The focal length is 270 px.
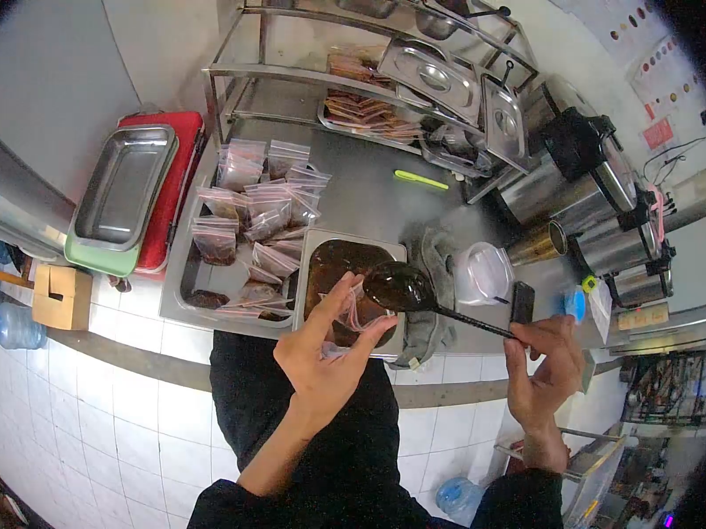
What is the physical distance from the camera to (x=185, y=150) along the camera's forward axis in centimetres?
42.4

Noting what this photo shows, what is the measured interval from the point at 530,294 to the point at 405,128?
49.4 centimetres

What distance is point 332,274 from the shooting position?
374 millimetres

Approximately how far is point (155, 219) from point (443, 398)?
1.539 meters

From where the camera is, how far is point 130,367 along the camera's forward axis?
934 mm

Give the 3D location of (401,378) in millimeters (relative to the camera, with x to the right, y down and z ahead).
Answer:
(249, 559, 1247)

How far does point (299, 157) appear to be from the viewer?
43.0 cm

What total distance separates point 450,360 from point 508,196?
3.293 feet

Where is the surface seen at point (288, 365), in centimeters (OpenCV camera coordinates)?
(-5.2, 8.3, 20.6)

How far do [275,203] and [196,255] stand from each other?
0.520 ft

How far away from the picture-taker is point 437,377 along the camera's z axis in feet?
4.325

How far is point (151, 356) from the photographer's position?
38.31 inches

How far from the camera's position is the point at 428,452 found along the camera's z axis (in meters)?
1.236

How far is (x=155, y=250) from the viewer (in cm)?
38.7

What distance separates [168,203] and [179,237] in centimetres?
7.4

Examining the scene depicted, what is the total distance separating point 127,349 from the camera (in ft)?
3.064

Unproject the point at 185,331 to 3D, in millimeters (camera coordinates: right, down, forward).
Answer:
(-764, 306, 1047)
